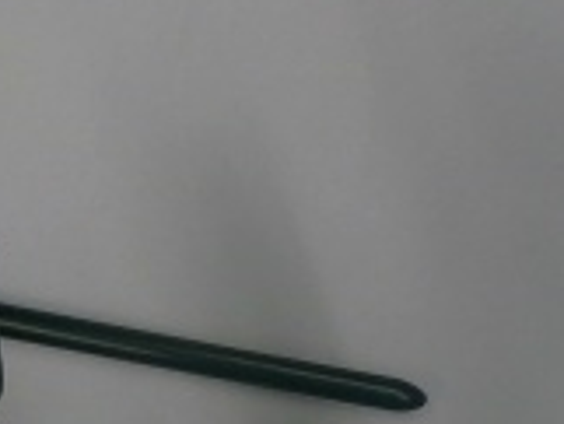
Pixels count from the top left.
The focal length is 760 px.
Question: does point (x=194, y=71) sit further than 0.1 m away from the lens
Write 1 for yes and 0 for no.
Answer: 1

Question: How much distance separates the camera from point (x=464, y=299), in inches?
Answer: I'd estimate 7.1 in.

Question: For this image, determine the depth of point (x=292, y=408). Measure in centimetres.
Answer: 17.6 cm, roughly.

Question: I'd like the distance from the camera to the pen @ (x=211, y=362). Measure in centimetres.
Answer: 17.3 cm or so.

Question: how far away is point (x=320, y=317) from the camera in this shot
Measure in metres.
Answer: Depth: 0.179 m.

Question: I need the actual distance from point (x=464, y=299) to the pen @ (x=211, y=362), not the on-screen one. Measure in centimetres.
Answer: roughly 6.1 cm

